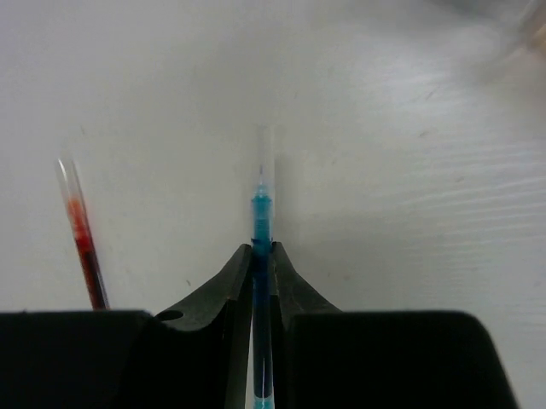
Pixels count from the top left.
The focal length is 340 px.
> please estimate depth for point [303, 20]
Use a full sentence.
Point [303, 20] is at a depth of 0.183m.
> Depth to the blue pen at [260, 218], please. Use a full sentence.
From the lens, the blue pen at [260, 218] is about 0.200m away.
